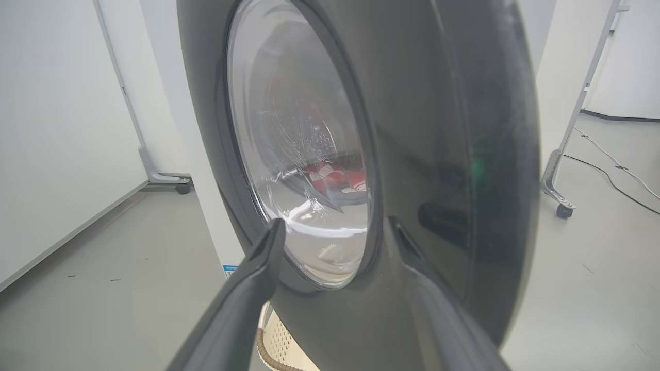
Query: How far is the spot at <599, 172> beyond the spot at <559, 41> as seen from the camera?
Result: 56.4 cm.
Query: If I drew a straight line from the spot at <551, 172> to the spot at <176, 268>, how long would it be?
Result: 136.2 cm.
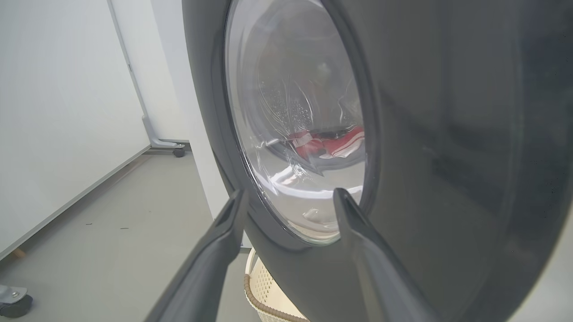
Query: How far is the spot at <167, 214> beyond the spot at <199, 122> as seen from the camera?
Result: 25.4 cm.
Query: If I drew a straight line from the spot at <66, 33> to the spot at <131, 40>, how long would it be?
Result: 22.7 cm.
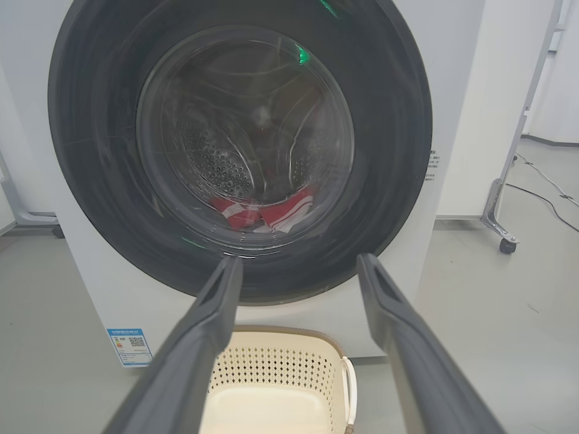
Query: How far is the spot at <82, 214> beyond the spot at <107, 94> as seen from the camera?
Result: 5.9 cm.
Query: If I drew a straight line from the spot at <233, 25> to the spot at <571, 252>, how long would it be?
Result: 136.6 cm.
